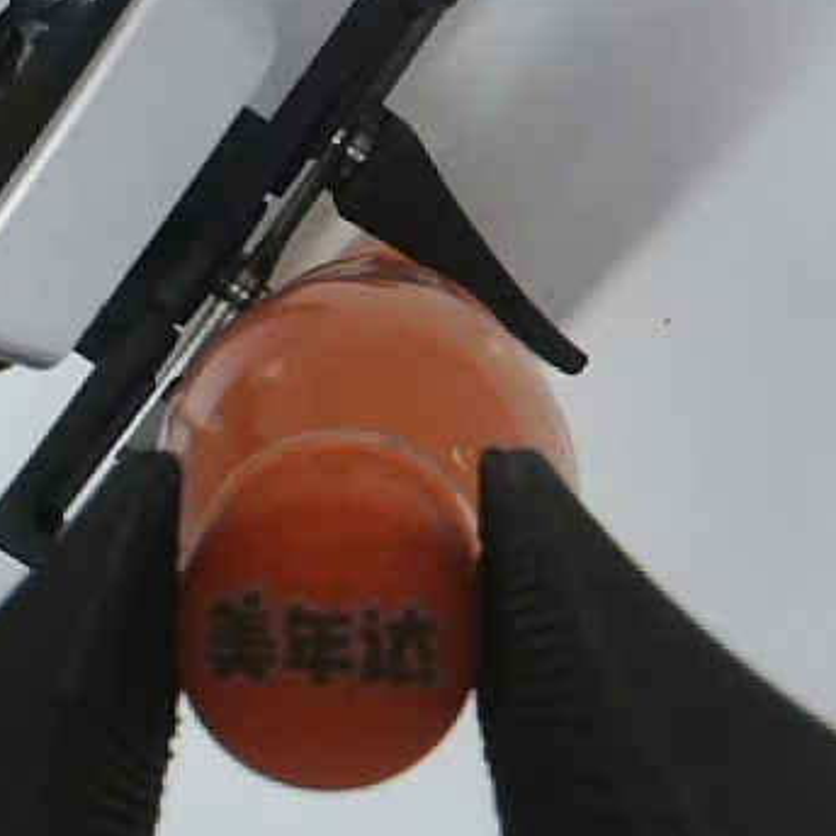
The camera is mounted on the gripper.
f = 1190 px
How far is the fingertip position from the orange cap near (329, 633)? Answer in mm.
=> 12 millimeters, roughly.
